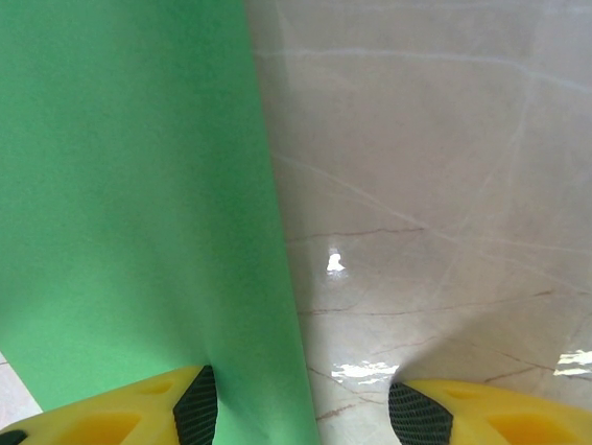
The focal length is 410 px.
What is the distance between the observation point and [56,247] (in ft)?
0.275

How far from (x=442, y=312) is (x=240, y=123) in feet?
0.152

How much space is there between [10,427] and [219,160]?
55 mm

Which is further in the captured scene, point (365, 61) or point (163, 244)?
point (163, 244)

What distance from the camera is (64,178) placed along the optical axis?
0.074 meters

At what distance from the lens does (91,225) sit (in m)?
0.078

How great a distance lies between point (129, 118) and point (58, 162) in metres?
0.019

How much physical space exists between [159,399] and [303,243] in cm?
3.9

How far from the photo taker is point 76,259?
0.276 ft

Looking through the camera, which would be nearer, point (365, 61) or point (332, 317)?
point (365, 61)

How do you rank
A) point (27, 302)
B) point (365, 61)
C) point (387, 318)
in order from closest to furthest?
point (365, 61), point (387, 318), point (27, 302)

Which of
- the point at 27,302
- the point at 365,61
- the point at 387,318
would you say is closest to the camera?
the point at 365,61

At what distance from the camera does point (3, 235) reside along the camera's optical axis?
0.087m

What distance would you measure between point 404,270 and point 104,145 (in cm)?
5.3

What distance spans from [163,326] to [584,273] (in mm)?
79

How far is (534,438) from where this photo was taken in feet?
0.220

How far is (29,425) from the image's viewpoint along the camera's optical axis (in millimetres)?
66

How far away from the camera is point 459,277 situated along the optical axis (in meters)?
0.066

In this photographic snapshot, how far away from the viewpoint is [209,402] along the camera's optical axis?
8.8cm

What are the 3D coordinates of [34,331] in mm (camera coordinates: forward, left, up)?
(102, 65, -27)

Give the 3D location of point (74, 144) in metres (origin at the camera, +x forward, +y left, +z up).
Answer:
(0.069, 0.037, 0.013)

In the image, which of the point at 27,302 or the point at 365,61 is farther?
the point at 27,302

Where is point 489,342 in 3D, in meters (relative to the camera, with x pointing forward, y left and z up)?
(0.071, -0.034, -0.021)
